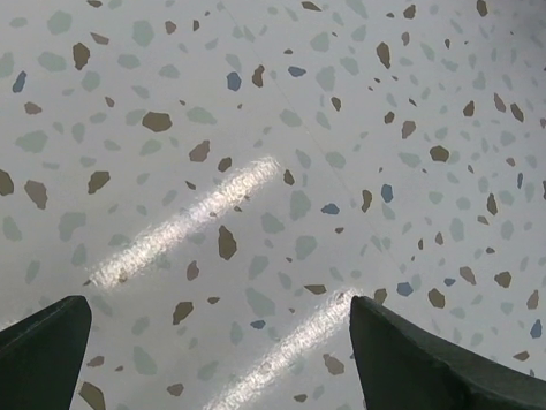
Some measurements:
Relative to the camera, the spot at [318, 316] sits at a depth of 0.344 m.
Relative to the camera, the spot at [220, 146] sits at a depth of 0.343 m.
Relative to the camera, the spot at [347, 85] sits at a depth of 0.398 m.
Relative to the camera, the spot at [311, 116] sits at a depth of 0.378 m.
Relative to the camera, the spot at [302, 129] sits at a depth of 0.373 m.
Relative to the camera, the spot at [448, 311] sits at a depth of 0.389 m.
